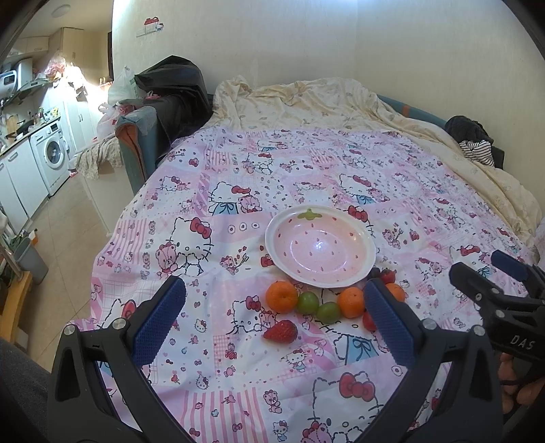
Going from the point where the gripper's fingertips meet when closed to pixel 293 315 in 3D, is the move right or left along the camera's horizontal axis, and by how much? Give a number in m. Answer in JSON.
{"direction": "right", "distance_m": 0.028}

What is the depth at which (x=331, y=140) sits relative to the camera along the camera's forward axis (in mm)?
785

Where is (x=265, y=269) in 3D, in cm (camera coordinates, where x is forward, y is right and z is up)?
(32.0, -1.4, -7.9)

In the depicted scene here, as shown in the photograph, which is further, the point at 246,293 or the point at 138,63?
the point at 138,63

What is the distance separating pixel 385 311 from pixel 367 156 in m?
0.716

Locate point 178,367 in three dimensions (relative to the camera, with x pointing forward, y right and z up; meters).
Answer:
(0.179, -0.110, -0.173)

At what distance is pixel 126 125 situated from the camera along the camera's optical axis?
38.8cm

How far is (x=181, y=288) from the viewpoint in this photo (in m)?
0.102

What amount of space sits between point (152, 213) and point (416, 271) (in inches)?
20.09

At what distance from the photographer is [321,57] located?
4.430ft

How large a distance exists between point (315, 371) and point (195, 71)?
1.464 meters

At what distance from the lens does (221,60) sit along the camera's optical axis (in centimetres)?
120.1

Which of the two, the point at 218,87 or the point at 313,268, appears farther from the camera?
the point at 218,87

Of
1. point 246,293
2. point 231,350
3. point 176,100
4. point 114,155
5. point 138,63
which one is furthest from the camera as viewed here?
point 138,63

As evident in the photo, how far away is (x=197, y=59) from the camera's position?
44.90 inches

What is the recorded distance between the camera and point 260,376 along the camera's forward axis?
18.5cm

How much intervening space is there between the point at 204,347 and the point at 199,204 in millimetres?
275

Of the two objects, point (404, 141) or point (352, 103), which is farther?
point (352, 103)

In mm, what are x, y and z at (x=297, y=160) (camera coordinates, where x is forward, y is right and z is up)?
(620, 71, 176)

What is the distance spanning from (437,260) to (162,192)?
595 millimetres

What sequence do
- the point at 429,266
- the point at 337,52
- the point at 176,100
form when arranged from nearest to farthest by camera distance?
the point at 429,266, the point at 176,100, the point at 337,52

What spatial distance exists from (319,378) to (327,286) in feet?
0.438

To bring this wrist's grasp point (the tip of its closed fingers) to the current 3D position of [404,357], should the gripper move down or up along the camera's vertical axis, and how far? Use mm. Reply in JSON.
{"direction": "down", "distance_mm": 19}

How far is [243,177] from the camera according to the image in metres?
0.530

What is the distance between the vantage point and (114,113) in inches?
24.10

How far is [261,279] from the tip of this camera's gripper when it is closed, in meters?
0.178

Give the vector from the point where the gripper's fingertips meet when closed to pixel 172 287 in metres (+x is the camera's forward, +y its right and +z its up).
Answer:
(-0.037, -0.051, 0.000)
